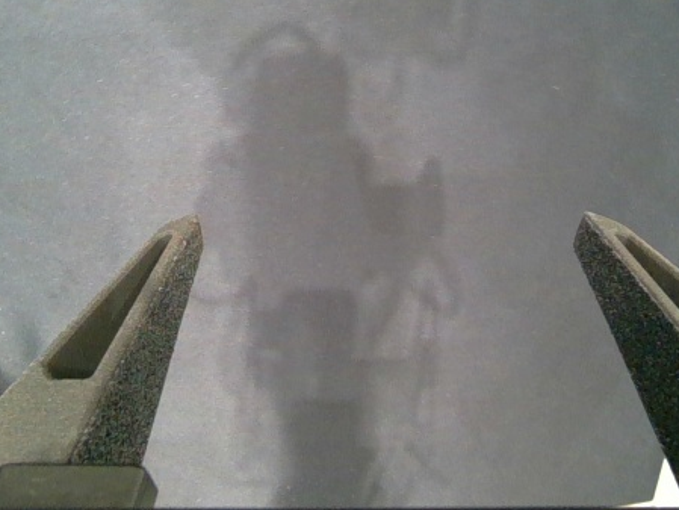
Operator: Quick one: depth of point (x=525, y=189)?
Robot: About 276 millimeters.
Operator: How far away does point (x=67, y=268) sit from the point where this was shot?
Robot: About 255 millimeters.
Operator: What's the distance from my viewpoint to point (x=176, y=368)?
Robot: About 284 millimeters.
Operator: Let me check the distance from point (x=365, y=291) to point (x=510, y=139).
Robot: About 116 millimeters.
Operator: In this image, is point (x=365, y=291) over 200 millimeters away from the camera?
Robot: Yes.
